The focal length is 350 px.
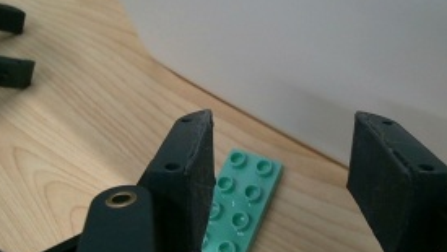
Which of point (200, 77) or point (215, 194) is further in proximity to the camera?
point (200, 77)

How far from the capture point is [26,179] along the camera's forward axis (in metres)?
0.239

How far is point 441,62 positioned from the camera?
0.339 ft

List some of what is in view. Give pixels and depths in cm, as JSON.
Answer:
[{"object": "green plate", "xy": [241, 209], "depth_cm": 18.3}]

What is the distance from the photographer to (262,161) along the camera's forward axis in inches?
7.63

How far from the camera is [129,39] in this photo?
12.00 inches

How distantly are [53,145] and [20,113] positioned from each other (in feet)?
0.167

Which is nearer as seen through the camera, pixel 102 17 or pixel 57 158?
pixel 57 158

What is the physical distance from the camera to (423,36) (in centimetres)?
10.1

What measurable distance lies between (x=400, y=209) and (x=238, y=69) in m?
0.128

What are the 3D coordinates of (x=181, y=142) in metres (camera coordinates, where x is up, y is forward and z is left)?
(-0.004, 0.088, 0.010)

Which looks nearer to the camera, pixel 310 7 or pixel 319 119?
pixel 310 7

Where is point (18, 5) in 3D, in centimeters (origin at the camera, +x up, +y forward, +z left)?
(12.2, 37.6, 20.6)

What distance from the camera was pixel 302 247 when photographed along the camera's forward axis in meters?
0.174

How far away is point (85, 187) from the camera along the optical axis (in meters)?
0.225

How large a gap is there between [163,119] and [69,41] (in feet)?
0.460

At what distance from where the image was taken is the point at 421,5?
0.094 m

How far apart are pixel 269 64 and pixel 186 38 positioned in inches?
2.36
